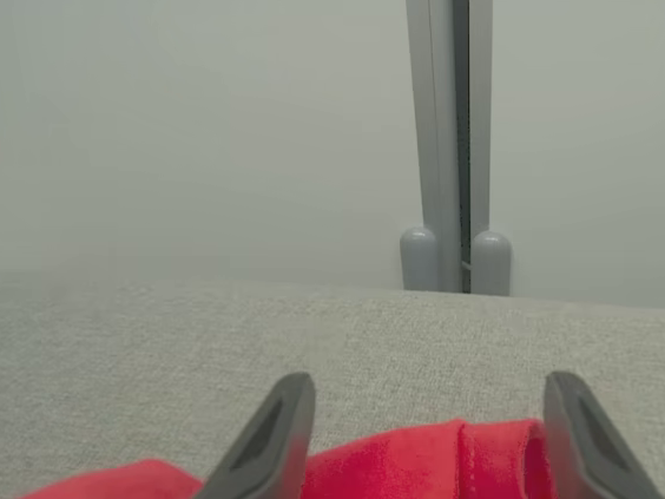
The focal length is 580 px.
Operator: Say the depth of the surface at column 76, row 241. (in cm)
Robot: About 76.9 centimetres from the camera.
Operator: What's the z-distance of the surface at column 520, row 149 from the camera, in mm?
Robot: About 522 millimetres from the camera.
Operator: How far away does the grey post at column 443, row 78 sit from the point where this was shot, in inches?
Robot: Its depth is about 20.5 inches.
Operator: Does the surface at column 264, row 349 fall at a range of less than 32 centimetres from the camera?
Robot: Yes.
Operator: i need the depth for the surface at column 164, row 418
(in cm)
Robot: The depth is 21.4 centimetres.
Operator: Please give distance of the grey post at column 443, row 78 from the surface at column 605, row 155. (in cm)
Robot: Looks like 15.5 centimetres.
